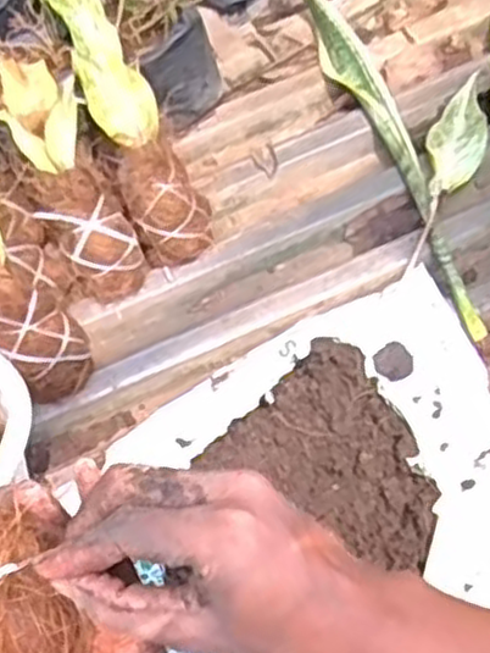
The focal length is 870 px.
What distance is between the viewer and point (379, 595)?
14.04 inches

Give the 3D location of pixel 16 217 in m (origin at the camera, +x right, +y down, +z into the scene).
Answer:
(-0.216, -0.099, 0.858)

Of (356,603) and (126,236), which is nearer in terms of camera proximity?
(356,603)

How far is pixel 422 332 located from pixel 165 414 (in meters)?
0.240

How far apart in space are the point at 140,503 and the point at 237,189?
25.49 inches

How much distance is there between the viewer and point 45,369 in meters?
0.810

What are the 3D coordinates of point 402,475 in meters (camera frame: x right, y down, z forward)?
(0.133, 0.126, 0.720)

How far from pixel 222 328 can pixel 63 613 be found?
53.5 centimetres

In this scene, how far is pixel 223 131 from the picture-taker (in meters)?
0.990

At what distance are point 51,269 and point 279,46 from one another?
380mm

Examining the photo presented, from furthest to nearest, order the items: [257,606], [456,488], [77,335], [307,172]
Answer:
1. [307,172]
2. [77,335]
3. [456,488]
4. [257,606]

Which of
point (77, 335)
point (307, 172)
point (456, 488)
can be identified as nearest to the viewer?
point (456, 488)

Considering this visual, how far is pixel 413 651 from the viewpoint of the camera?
34.3cm

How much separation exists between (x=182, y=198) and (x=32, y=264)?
15.6cm

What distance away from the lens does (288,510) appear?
34.2cm

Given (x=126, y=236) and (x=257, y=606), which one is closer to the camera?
(x=257, y=606)

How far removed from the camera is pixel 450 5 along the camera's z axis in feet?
3.459

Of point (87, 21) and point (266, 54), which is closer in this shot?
point (87, 21)

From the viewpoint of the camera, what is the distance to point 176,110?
3.081ft

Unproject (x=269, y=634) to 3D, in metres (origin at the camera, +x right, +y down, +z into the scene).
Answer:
(0.010, 0.122, 0.332)

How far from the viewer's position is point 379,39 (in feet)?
3.407

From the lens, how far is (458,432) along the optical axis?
72.7 cm

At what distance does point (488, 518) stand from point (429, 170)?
1.247ft
